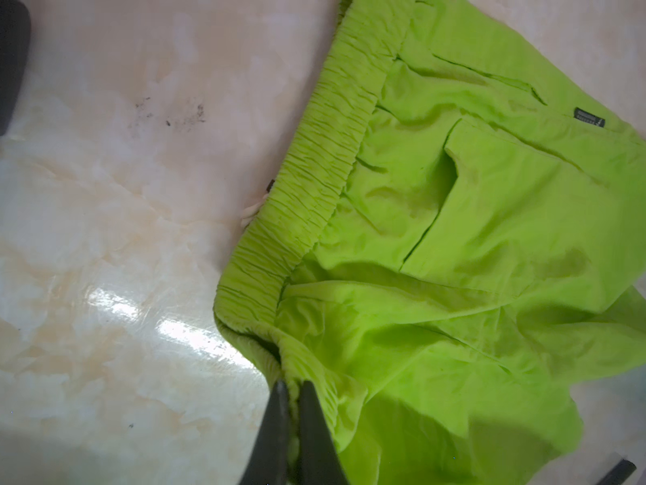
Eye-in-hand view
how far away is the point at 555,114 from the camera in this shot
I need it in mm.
about 279 millimetres

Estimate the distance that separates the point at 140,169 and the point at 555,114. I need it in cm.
about 35.8 centimetres

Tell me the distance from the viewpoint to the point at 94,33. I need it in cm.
about 13.9 centimetres

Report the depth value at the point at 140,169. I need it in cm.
about 15.9 centimetres

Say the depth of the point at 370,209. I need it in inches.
about 8.3 inches

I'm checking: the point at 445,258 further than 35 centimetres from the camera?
no

